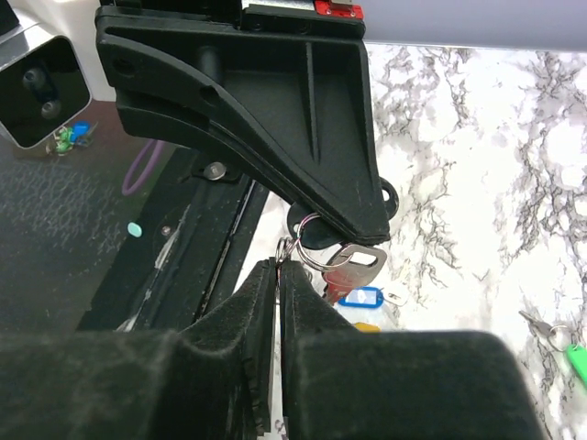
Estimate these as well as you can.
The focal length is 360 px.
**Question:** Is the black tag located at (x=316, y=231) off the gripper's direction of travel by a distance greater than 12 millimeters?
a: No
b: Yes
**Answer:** b

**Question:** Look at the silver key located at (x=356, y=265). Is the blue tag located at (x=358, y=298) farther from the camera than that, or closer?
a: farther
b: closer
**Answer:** a

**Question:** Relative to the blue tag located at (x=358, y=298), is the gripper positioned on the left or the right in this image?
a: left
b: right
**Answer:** a

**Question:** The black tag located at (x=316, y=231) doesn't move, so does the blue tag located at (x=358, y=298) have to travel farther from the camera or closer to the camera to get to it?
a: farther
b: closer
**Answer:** b

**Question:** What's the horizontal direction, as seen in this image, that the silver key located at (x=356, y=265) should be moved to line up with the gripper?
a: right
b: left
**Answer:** b

